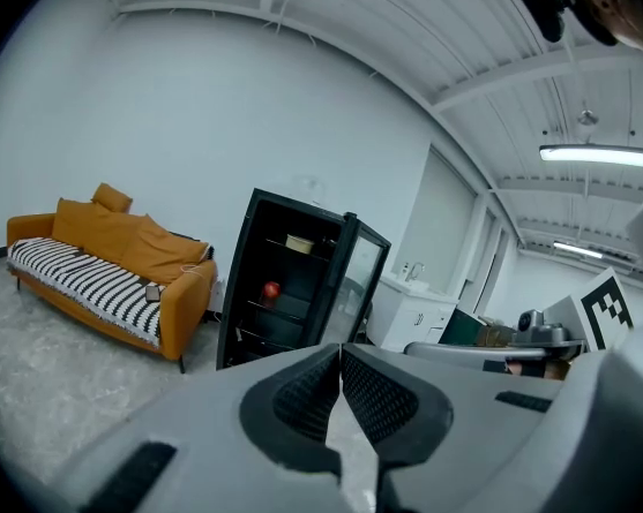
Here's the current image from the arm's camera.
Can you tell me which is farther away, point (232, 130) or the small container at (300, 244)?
Point (232, 130).

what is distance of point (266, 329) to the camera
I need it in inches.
37.7 in.

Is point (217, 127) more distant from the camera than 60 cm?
Yes.

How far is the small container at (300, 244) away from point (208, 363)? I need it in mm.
989 mm.

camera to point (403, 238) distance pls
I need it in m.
1.823 m.

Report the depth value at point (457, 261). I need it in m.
2.302 m.

